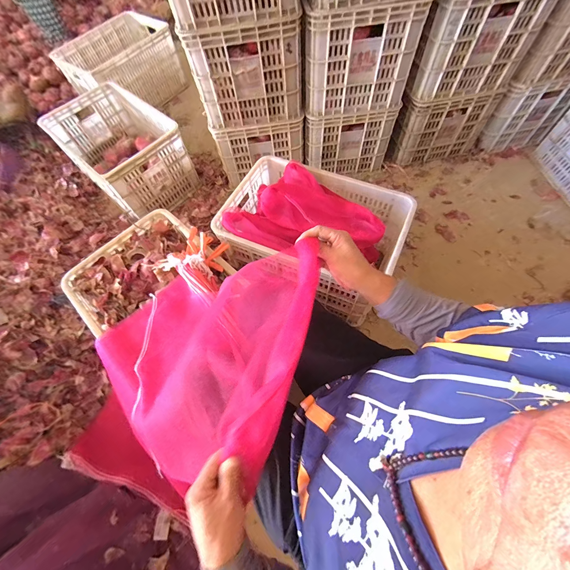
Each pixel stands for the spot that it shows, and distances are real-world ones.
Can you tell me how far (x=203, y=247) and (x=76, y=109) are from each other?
3.514 ft

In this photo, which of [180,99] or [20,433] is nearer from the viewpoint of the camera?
[20,433]

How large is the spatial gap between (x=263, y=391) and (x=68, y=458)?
0.66 metres

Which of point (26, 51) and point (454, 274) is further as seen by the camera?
point (26, 51)

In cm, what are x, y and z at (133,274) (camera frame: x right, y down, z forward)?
(-42.8, -3.0, 76.6)

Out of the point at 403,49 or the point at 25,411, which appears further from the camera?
the point at 403,49

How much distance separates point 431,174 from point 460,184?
126 millimetres

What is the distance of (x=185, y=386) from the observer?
1.542 ft

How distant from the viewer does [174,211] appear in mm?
1234

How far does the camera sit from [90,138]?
1295mm

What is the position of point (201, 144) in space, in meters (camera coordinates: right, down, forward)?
(-0.454, -0.764, 1.476)

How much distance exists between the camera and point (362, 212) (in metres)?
0.78

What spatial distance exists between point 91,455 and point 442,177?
62.17 inches

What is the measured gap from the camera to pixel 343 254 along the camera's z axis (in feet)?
1.38

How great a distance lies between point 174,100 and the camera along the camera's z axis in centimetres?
168.0

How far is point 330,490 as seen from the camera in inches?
11.59

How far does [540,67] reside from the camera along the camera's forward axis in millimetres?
984

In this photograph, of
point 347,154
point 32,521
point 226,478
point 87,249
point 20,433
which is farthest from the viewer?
point 347,154

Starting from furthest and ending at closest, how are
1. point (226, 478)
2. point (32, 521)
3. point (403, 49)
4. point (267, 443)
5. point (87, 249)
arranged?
point (87, 249) → point (403, 49) → point (32, 521) → point (267, 443) → point (226, 478)

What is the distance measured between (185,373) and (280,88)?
0.93m

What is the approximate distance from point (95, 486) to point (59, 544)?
0.11 metres

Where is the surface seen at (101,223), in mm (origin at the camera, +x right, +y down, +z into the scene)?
(-797, -266, 1181)

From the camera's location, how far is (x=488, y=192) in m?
1.12
